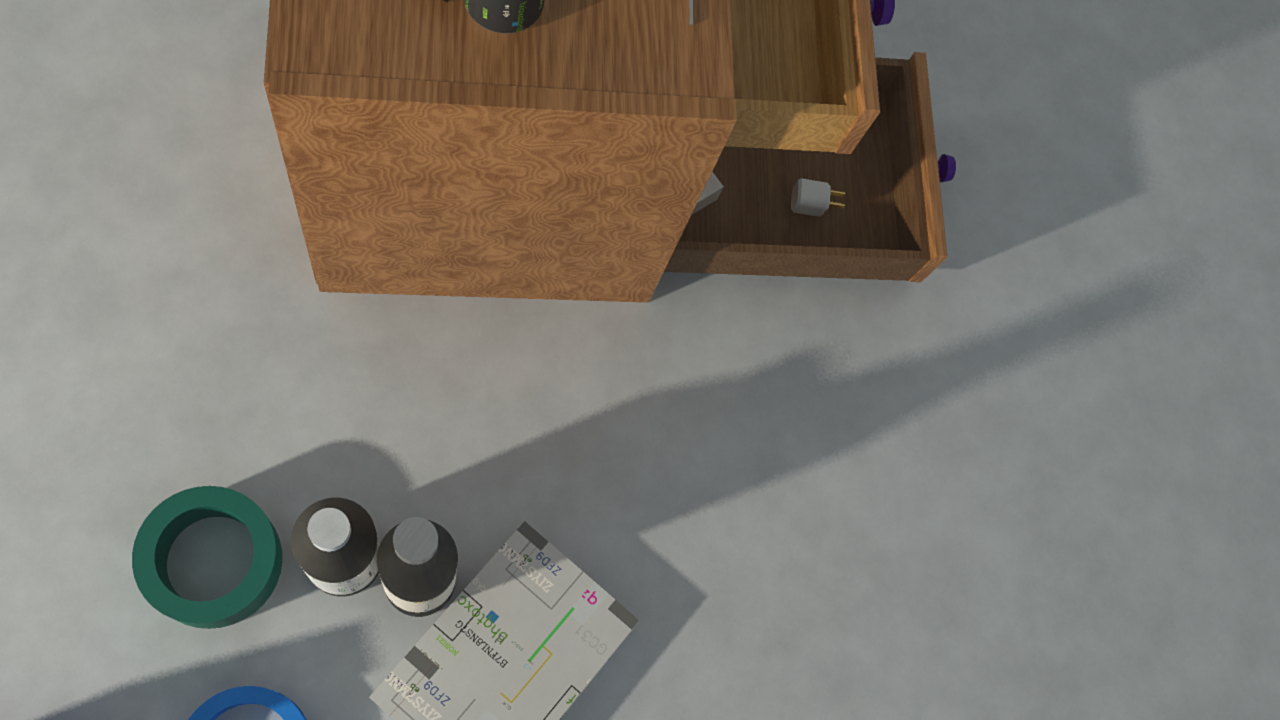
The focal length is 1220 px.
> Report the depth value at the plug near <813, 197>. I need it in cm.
115.8 cm
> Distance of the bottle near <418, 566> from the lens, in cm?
84.8 cm
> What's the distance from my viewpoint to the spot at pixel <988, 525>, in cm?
113.9 cm
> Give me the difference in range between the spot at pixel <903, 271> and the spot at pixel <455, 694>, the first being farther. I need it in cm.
16.5 cm
